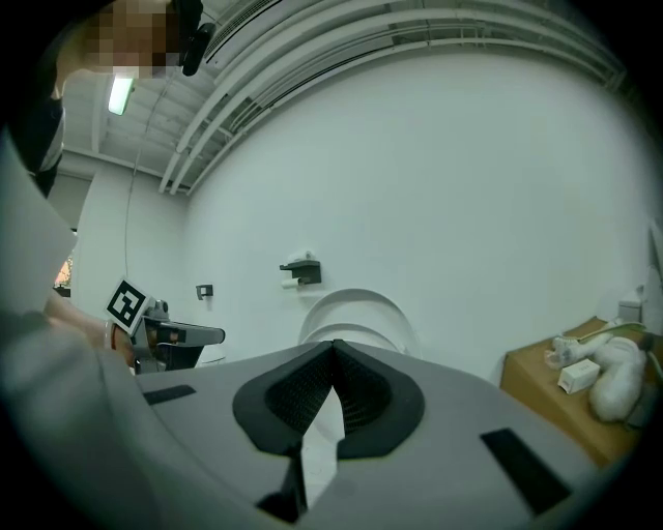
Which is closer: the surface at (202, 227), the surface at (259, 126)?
The surface at (259, 126).
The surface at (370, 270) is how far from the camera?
0.607 m.
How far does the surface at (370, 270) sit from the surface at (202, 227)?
1.815 m.
